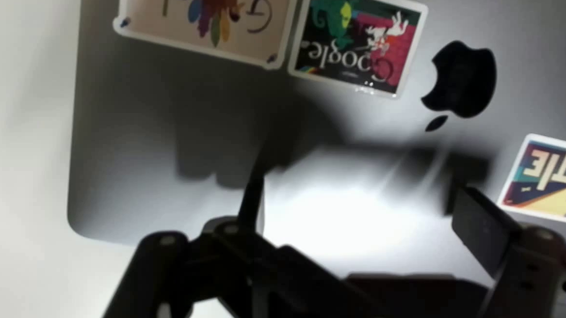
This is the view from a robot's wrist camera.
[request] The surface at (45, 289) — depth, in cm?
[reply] 21.5 cm
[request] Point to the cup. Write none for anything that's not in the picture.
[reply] none
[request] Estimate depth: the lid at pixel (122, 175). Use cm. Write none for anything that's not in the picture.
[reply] 16.4 cm
